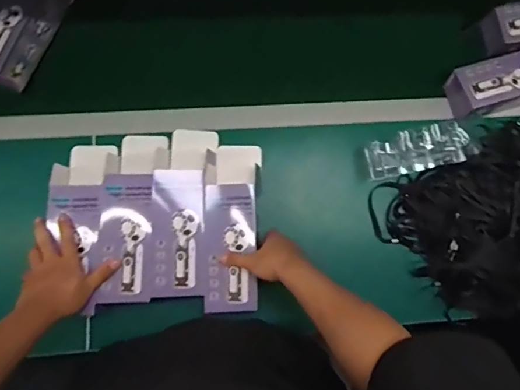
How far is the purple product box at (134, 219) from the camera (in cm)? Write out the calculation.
Opposite edges: (141, 136), (117, 303)
Actual span: about 26.7 cm
Span in pixels = sqrt((141 - 117)^2 + (303 - 136)^2) = 169 px
Focal length: about 450 px
Distance = focal length * actual span / span in pixels = 450 * 26.7 / 169 = 71.1 cm
